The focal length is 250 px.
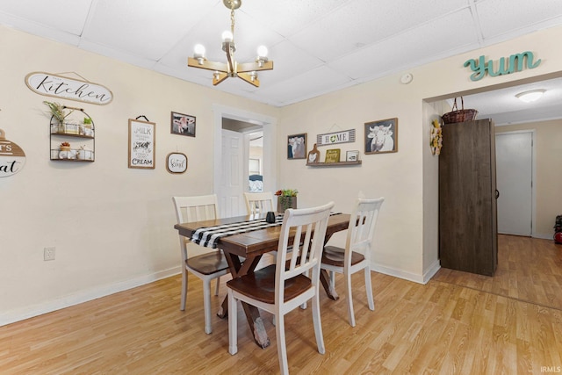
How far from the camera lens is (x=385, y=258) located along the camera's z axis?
310 cm

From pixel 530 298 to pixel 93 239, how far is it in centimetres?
419

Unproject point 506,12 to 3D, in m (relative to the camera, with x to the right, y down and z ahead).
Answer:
(1.69, -1.31, 1.91)

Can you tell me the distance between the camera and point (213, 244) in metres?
1.62

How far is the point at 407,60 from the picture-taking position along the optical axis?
267 centimetres

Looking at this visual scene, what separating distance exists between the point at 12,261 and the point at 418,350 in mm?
3140

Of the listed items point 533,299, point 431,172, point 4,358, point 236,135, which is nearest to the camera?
point 4,358

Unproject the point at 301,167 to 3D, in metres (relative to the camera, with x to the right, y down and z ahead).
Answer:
(0.32, -0.31, 3.93)

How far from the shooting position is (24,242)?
2107 mm

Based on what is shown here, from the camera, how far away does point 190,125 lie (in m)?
3.13

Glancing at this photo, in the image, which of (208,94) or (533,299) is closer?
(533,299)

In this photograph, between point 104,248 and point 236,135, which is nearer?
point 104,248

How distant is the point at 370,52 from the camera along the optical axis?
8.25ft

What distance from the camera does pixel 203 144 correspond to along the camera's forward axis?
3.26m

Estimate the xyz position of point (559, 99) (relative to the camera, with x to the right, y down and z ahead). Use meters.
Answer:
(4.23, -1.33, 3.86)

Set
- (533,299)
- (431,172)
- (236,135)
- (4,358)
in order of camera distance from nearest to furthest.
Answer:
(4,358) → (533,299) → (431,172) → (236,135)

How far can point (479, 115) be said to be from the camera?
485cm

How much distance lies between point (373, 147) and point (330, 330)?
2.14 m

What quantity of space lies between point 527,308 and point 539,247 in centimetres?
281

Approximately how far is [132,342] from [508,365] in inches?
95.4

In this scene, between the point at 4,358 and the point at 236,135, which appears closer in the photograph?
the point at 4,358

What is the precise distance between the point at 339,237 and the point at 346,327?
1.66 metres

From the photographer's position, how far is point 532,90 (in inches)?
134
